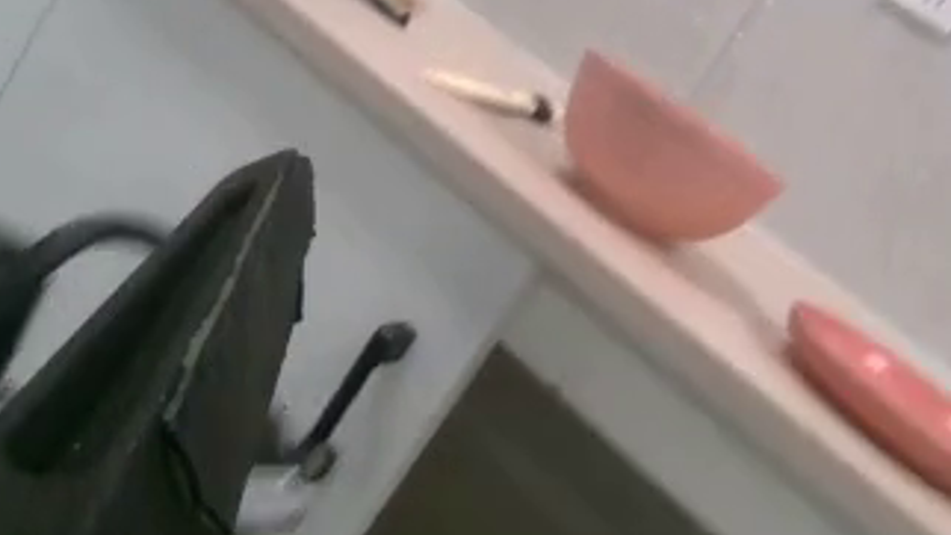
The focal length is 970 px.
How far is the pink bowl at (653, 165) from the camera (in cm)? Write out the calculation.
Actual size ~ 11.9 cm
Endpoints: (568, 108), (740, 223)
Size in the image = sqrt((740 - 568)**2 + (223 - 108)**2) = 207 px
Distance from the camera = focal length * actual size / size in the image = 970 * 11.9 / 207 = 55.8 cm
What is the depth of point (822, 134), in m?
1.008
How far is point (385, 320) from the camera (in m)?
0.508
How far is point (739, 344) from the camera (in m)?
0.477
